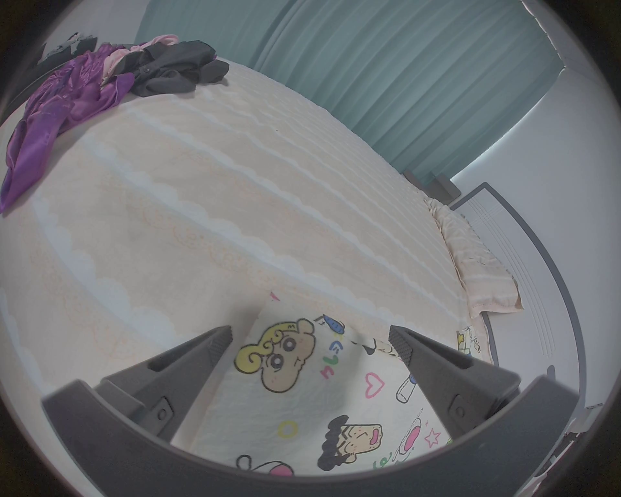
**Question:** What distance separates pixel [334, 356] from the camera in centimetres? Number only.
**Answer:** 10.4

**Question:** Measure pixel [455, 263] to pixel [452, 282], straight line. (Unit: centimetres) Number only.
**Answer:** 18.4

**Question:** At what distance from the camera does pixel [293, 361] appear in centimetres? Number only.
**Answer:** 9.0

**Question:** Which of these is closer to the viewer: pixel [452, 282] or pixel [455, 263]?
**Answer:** pixel [452, 282]

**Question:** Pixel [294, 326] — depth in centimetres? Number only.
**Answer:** 10.1

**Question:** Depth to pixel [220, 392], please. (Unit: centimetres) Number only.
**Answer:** 6.3

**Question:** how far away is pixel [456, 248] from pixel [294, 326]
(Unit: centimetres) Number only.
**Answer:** 75.1

